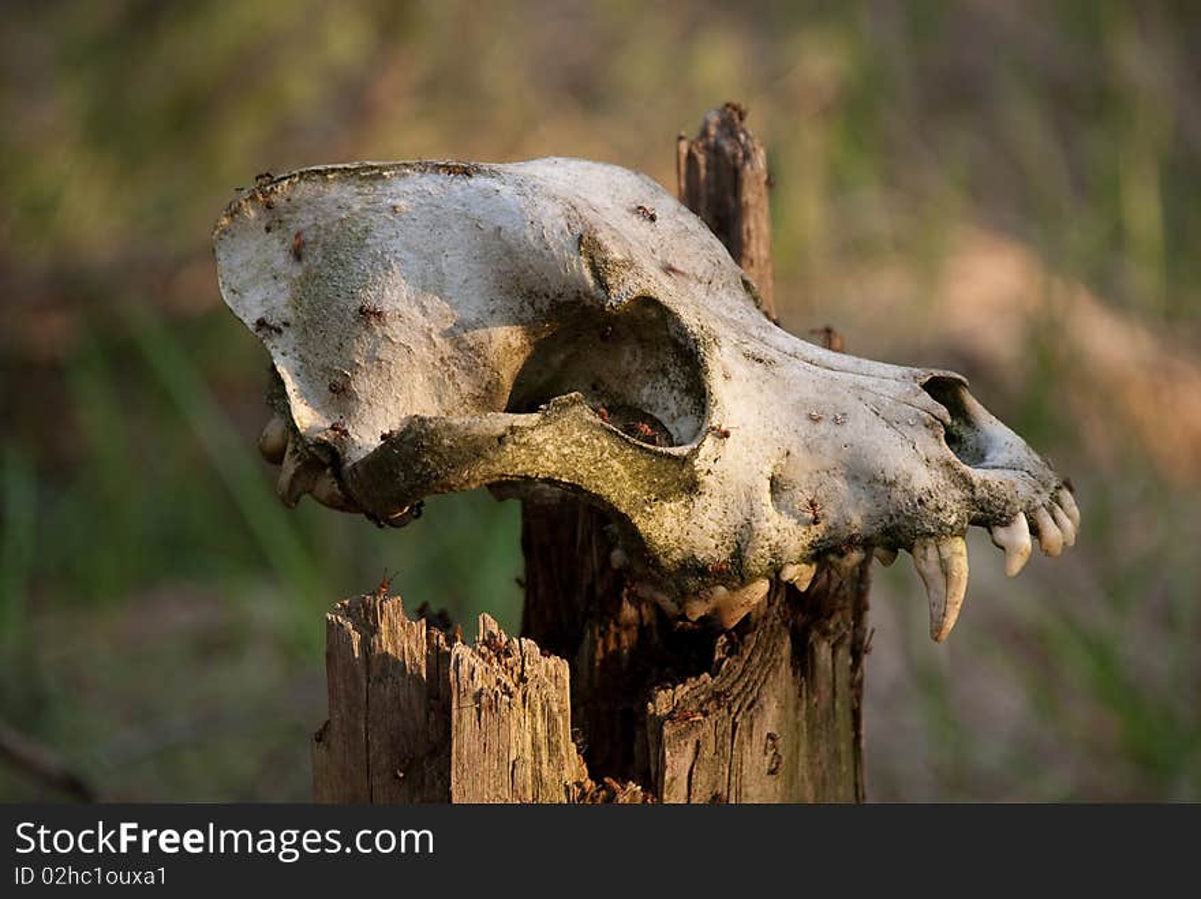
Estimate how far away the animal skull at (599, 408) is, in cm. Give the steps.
Opposite edges: (213, 256), (1078, 511)
Physical size ~ 21.7 cm
Size in pixels = sqrt((1078 - 213)**2 + (511 - 256)**2) = 902 px
Focal length ~ 9650 px
Distance = focal length * physical size / size in pixels = 9650 * 21.7 / 902 = 232.2 cm
